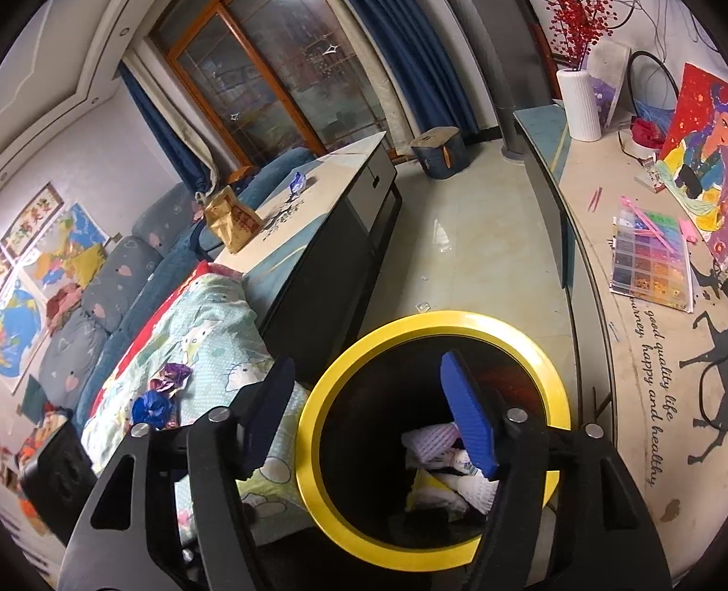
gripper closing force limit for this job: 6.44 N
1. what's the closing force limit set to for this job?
the closing force limit is 6.44 N.
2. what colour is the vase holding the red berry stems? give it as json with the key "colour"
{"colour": "white"}
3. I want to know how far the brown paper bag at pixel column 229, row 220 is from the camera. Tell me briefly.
It's roughly 103.9 centimeters from the lens.
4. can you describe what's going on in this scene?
it's a living room seen from a gripper camera, with black jaws reaching over an open bin that has some crumpled trash inside. a couch with a patterned blanket and a low table are on the left, and a long cabinet with a paint palette and a vase is on the right. curtains and a wood-framed window or door are at the back.
